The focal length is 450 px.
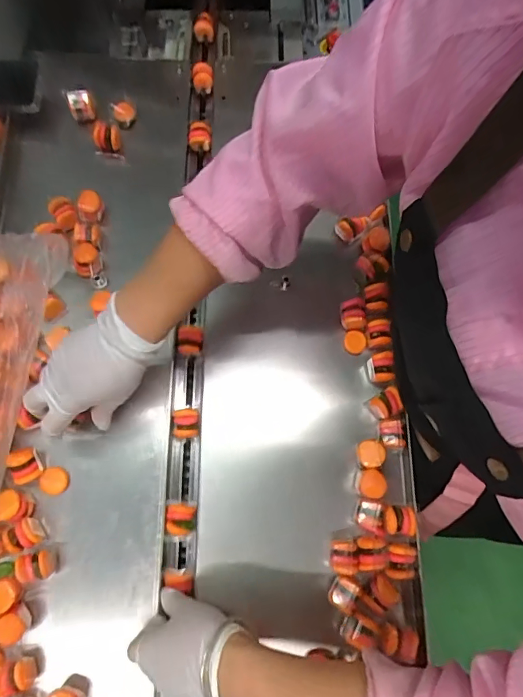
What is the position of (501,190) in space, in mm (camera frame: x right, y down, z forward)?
(140, -92, 267)

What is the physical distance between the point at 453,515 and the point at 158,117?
75.9 centimetres

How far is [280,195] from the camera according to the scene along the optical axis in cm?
36.6

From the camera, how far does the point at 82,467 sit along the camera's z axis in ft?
1.61

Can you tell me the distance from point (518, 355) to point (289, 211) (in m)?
0.20

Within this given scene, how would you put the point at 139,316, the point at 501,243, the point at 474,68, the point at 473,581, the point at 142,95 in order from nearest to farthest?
the point at 474,68
the point at 501,243
the point at 139,316
the point at 142,95
the point at 473,581

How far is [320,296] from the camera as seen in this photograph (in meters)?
0.65

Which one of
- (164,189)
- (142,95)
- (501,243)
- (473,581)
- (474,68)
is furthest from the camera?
(473,581)

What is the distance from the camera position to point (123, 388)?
1.410 ft

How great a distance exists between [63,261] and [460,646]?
4.528ft

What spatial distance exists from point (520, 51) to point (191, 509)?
1.492 ft

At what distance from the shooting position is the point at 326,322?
67.8 centimetres

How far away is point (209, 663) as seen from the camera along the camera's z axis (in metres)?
0.34

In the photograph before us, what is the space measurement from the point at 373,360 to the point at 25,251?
404 mm

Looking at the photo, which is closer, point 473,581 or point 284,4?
point 284,4

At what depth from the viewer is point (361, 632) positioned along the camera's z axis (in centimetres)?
42.3

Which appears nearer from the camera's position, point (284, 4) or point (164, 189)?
point (284, 4)

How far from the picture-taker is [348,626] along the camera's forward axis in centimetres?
43.0

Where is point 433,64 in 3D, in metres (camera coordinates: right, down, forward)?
(0.095, -0.155, 0.254)

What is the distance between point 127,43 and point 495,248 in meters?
0.64

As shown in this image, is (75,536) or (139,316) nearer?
(139,316)

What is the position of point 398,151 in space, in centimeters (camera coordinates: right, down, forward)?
(9.7, -13.8, 32.4)

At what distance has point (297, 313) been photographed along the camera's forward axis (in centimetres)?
66.1
